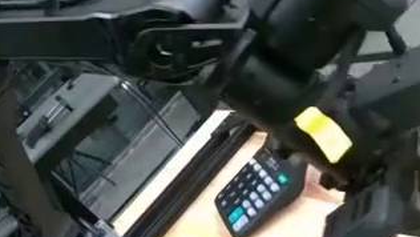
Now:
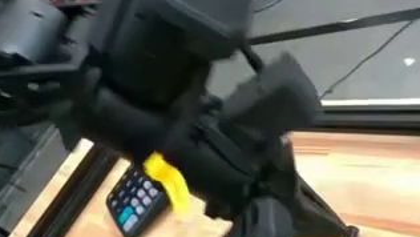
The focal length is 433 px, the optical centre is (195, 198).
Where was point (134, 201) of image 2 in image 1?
[246, 203]
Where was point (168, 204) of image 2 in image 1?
[279, 209]
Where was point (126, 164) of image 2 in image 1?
[241, 162]
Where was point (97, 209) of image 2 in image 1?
[205, 207]
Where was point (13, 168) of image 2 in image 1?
[107, 162]
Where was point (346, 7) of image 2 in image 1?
out of view
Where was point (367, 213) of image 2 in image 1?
out of view
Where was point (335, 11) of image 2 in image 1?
out of view
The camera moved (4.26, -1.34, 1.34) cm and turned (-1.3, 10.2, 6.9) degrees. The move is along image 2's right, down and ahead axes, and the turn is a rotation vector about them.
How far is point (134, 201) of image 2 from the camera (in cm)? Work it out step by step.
Match in image 1: (246, 203)
Lens distortion: small
Without the rotation = (246, 203) rotated by (1.3, -10.2, -6.9) degrees = (168, 192)
Parallax in x = 168 - 134 = 34 px
Pixels from centre = 168 - 195 = -27 px
Depth = (focal length * move right - pixels from centre * move ahead) / parallax = (433 * 4.26 - (-27) * 1.34) / 34 = (1844.58 - (-36.18)) / 34 = 1880.76 / 34 = 55.3 cm
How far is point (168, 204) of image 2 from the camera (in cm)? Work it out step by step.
Match in image 1: (279, 209)
Lens distortion: small
Without the rotation = (279, 209) rotated by (1.3, -10.2, -6.9) degrees = (201, 194)
Parallax in x = 201 - 168 = 33 px
Pixels from centre = 201 - 195 = 6 px
Depth = (focal length * move right - pixels from centre * move ahead) / parallax = (433 * 4.26 - 6 * 1.34) / 33 = (1844.58 - 8.04) / 33 = 1836.54 / 33 = 55.7 cm
